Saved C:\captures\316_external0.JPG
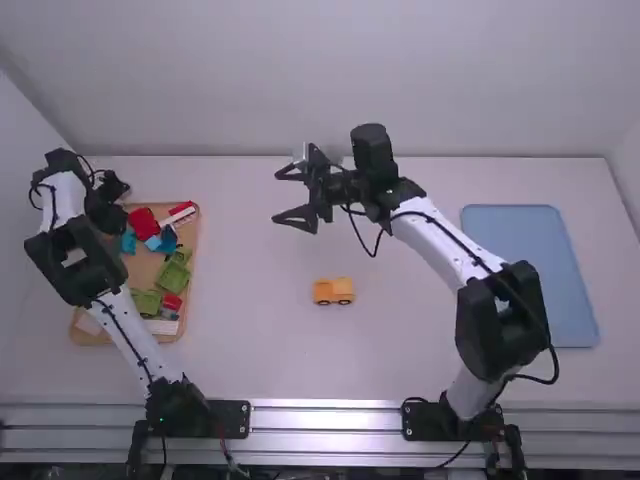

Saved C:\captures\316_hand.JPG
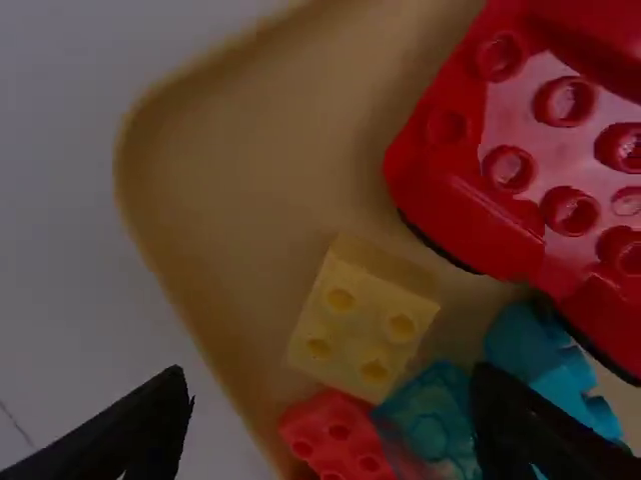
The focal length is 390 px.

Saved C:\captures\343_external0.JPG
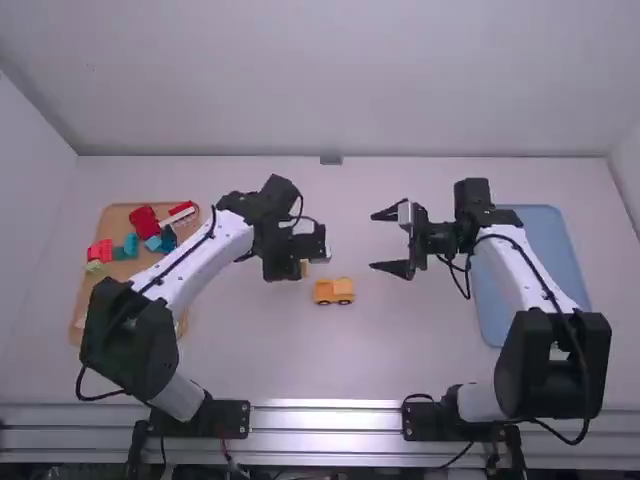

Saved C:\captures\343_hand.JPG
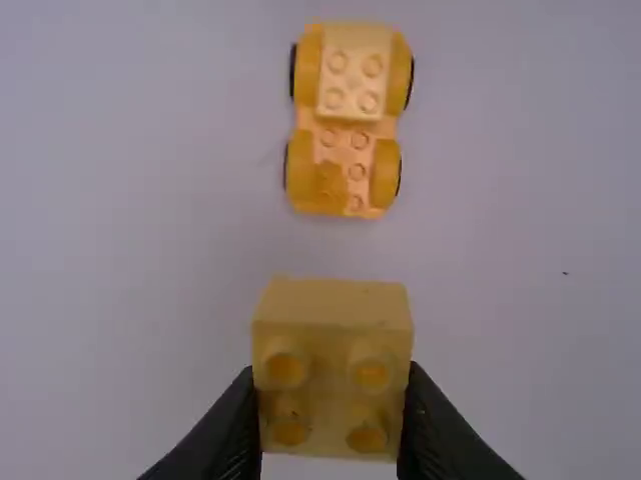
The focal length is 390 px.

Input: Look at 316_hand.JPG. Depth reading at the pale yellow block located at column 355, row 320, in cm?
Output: 11.0 centimetres
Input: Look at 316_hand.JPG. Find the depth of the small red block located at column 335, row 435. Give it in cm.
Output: 13.3 centimetres
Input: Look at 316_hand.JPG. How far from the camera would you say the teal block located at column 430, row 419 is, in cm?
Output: 12.2 centimetres
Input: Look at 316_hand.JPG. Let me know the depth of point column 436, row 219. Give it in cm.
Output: 8.8 centimetres
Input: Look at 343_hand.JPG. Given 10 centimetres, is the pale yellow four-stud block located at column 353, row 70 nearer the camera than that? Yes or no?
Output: No
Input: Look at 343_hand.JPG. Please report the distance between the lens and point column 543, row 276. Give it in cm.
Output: 23.4 centimetres
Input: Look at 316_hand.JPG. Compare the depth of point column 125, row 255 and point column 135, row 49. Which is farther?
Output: Point column 125, row 255
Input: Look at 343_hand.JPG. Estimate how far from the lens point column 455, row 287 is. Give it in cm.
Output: 23.4 centimetres
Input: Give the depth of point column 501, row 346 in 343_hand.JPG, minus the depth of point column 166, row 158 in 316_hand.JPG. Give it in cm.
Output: 11.7 centimetres
